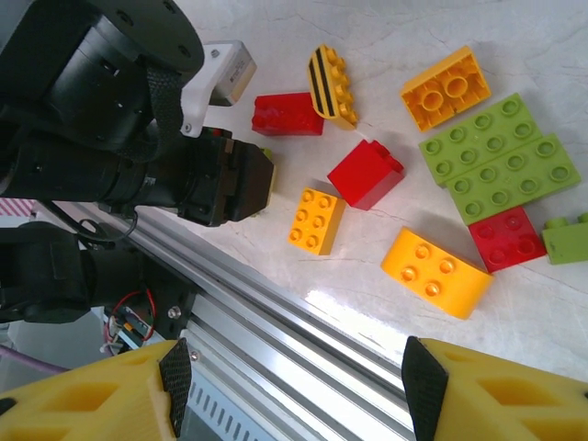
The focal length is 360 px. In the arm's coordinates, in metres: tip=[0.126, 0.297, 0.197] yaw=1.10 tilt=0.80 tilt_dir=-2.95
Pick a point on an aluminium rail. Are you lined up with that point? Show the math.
Aluminium rail: pixel (303, 322)
Going straight down, the gripper lands at: (438, 303)
Offset right in the image ≈ -0.111 m
Offset up in the image ≈ -0.020 m
Image right, in the arm's axes = (cos(yaw), sin(yaw)) = (cos(1.10), sin(1.10)) = (0.454, 0.891)
Image up, in the arm's axes = (-sin(yaw), cos(yaw)) = (-0.891, 0.454)
Move = offset right · image right + offset up · image up = -0.111 · (0.454, 0.891) + (-0.020) · (-0.891, 0.454) = (-0.033, -0.108) m
New position = tip + move = (0.126, 0.297) + (-0.033, -0.108) = (0.093, 0.189) m
Length of the move = √((-0.033)² + (-0.108)²) = 0.113 m
Lined up (within 0.02 m)? 0.113 ≥ 0.02, so no
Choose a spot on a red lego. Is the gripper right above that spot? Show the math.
Red lego: pixel (367, 172)
Going straight down, the gripper lands at: (438, 303)
Offset right in the image ≈ -0.036 m
Offset up in the image ≈ 0.090 m
Image right, in the arm's axes = (cos(yaw), sin(yaw)) = (cos(1.10), sin(1.10)) = (0.454, 0.891)
Image up, in the arm's axes = (-sin(yaw), cos(yaw)) = (-0.891, 0.454)
Move = offset right · image right + offset up · image up = -0.036 · (0.454, 0.891) + 0.090 · (-0.891, 0.454) = (-0.097, 0.009) m
New position = tip + move = (0.126, 0.297) + (-0.097, 0.009) = (0.029, 0.306) m
Length of the move = √((-0.097)² + 0.009²) = 0.097 m
Lined up (within 0.02 m)? 0.097 ≥ 0.02, so no
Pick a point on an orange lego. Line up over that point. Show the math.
Orange lego: pixel (316, 220)
Going straight down, the gripper lands at: (438, 303)
Offset right in the image ≈ -0.083 m
Offset up in the image ≈ 0.061 m
Image right, in the arm's axes = (cos(yaw), sin(yaw)) = (cos(1.10), sin(1.10)) = (0.454, 0.891)
Image up, in the arm's axes = (-sin(yaw), cos(yaw)) = (-0.891, 0.454)
Move = offset right · image right + offset up · image up = -0.083 · (0.454, 0.891) + 0.061 · (-0.891, 0.454) = (-0.092, -0.046) m
New position = tip + move = (0.126, 0.297) + (-0.092, -0.046) = (0.034, 0.251) m
Length of the move = √((-0.092)² + (-0.046)²) = 0.103 m
Lined up to begin with (within 0.02 m)? 0.103 ≥ 0.02, so no
